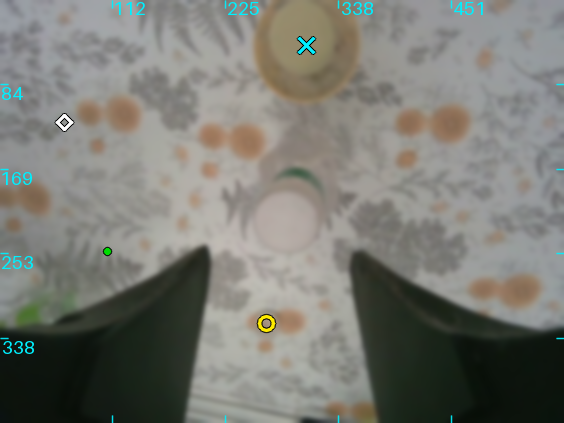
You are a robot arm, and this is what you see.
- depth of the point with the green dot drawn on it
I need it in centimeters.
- 45.5 cm, roughly.
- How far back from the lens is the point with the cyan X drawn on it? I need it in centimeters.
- Maybe 16.5 cm.
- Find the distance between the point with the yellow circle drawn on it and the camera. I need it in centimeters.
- Depth: 45.7 cm.
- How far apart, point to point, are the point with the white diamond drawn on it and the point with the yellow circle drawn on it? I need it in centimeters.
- I'd say 35.1 cm.
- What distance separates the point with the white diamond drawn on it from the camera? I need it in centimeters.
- That's 40.6 cm.
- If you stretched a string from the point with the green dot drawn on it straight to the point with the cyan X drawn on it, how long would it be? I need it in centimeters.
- About 40.2 cm.
